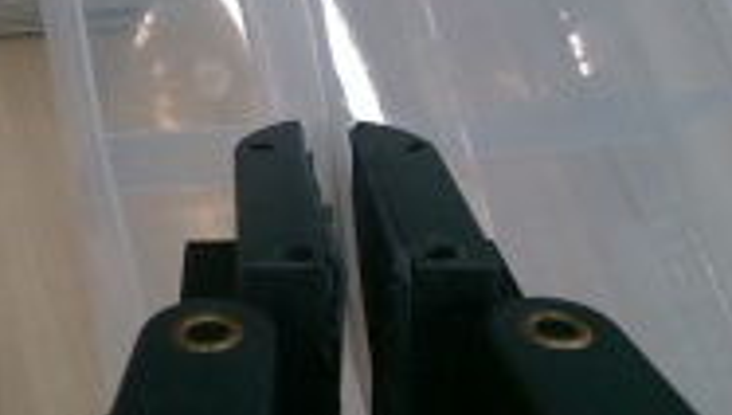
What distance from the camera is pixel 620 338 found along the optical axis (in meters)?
0.07

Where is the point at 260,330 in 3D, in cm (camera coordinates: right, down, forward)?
(-0.9, 1.0, 7.3)

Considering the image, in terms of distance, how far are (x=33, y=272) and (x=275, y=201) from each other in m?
0.20

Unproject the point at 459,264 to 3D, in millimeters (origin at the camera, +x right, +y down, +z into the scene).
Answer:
(8, 5, 81)

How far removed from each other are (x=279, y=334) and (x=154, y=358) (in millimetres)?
14

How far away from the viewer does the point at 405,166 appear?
3.83 inches

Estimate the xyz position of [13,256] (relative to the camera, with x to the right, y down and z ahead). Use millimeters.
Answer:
(-111, 16, 258)

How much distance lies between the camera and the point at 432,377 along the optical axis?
0.268 feet

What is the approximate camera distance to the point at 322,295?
8.0 cm

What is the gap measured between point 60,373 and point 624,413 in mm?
221

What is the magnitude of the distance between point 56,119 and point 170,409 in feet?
0.78

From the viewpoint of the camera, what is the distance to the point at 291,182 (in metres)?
0.10

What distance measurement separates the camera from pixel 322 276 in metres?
0.08

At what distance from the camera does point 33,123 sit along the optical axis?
275 millimetres

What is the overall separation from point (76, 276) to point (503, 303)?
21.3 cm

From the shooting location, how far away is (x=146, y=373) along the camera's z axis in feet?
0.22

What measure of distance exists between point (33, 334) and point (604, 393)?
22.1cm

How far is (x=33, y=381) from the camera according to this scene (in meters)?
0.25
